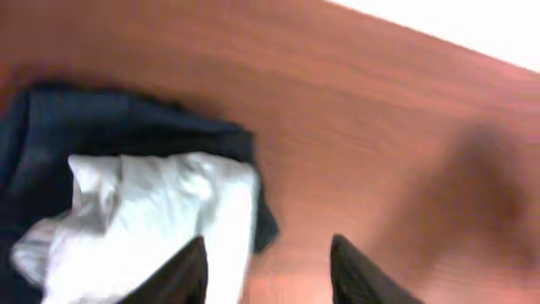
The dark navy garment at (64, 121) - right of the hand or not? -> no
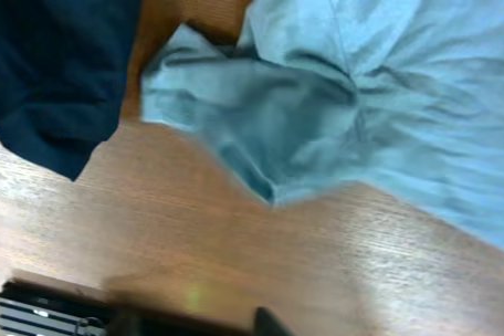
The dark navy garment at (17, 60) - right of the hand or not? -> no
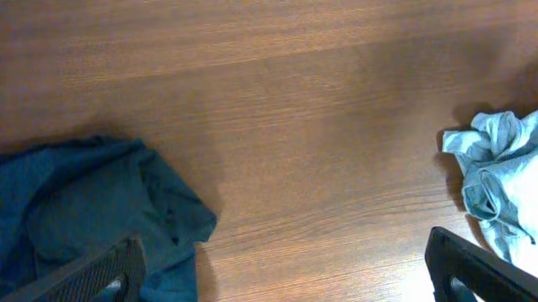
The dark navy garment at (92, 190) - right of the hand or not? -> no
